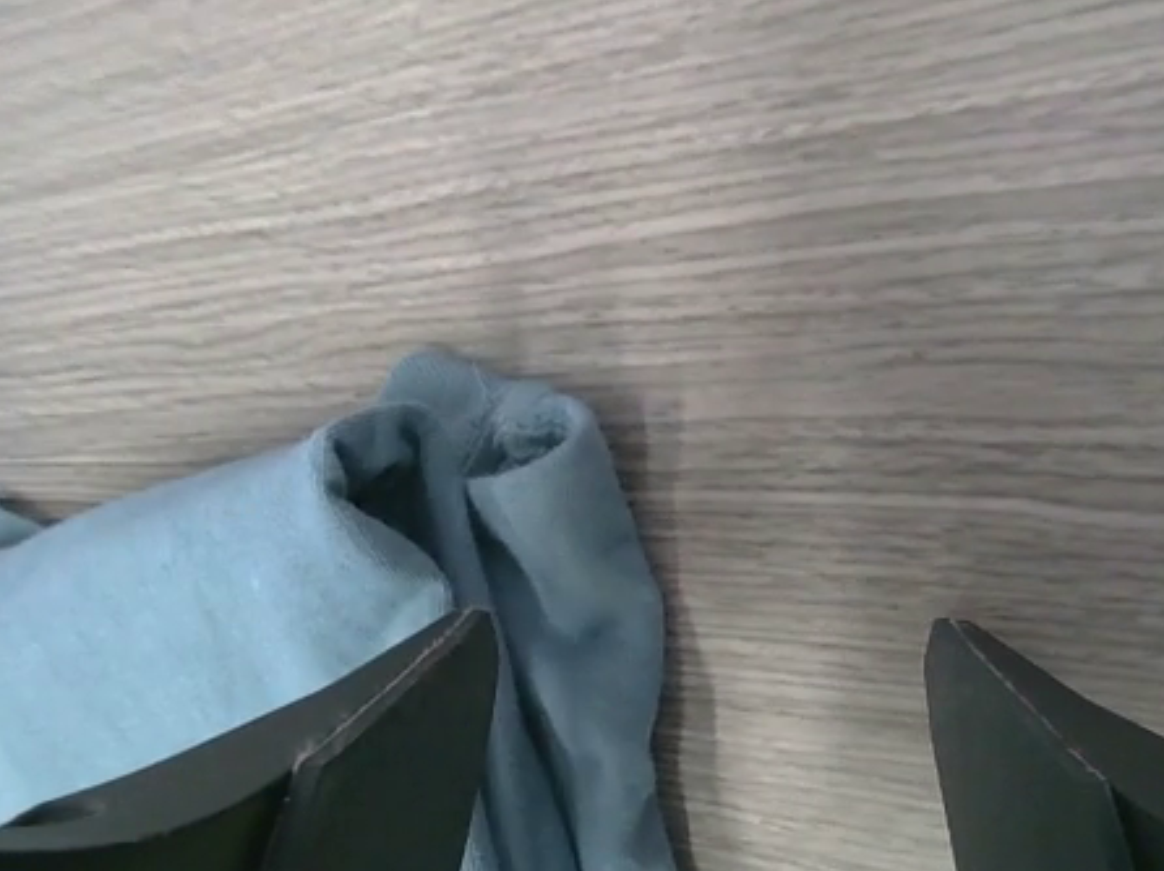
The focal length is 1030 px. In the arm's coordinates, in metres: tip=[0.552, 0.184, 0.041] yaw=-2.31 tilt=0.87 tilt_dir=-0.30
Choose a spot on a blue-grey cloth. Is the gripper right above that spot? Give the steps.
Blue-grey cloth: at (61, 655)
Going straight down, the gripper lands at: (757, 618)
Offset right in the image ≈ -0.127 m
Offset up in the image ≈ -0.013 m
Image right, in the arm's axes = (cos(yaw), sin(yaw)) = (cos(-2.31), sin(-2.31)) = (-0.674, -0.739)
Image up, in the arm's axes = (-sin(yaw), cos(yaw)) = (0.739, -0.674)
Move = offset right × image right + offset up × image up = -0.127 × (-0.674, -0.739) + (-0.013) × (0.739, -0.674) = (0.076, 0.103) m
Target = tip + move = (0.552, 0.184) + (0.076, 0.103) = (0.628, 0.287) m
Distance to move = √(0.076² + 0.103²) = 0.128 m
Lined up (within 0.02 m)? 0.128 ≥ 0.02, so no
